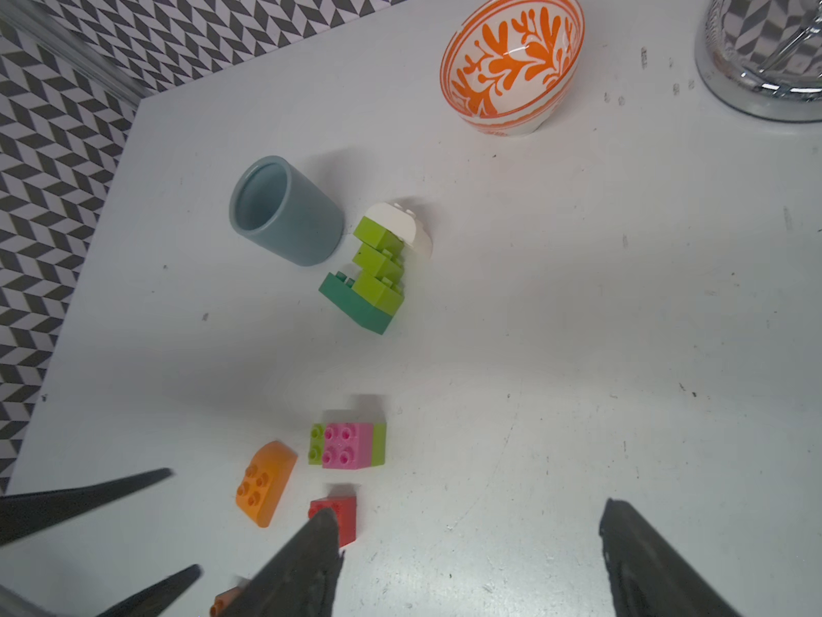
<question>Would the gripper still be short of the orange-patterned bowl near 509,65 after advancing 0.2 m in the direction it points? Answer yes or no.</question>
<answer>Yes</answer>
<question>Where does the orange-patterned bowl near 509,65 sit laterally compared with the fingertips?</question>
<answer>Right 5.0 cm</answer>
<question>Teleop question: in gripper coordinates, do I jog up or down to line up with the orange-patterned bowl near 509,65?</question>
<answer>Up</answer>
